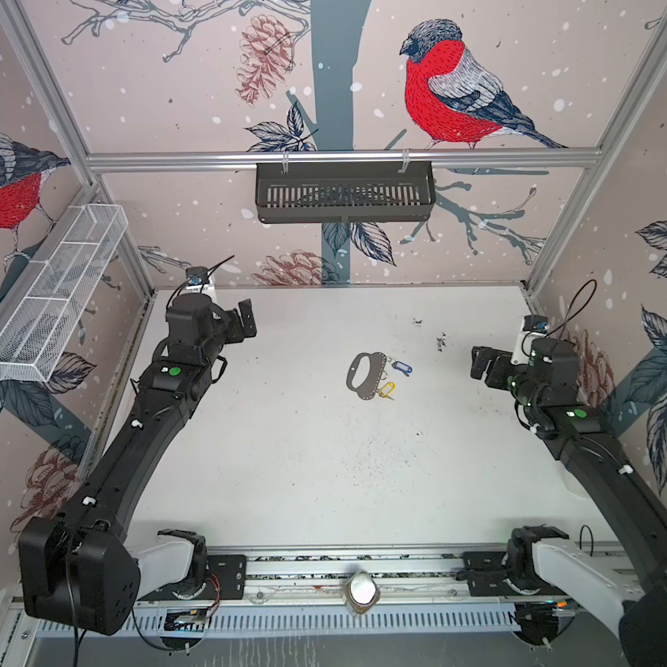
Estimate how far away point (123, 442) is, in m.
0.48
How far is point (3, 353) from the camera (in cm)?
68.2
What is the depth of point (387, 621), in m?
0.70
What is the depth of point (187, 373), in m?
0.56
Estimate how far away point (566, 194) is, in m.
1.05
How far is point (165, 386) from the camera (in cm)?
54.9
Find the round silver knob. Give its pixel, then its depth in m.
(361, 591), 0.641 m
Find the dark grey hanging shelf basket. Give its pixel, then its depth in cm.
(284, 194), 97.3 cm
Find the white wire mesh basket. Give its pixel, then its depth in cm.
(29, 347), 71.9 cm
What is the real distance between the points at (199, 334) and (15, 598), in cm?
63.3
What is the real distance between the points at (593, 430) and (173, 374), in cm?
58.3
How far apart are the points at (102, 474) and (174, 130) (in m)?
0.78
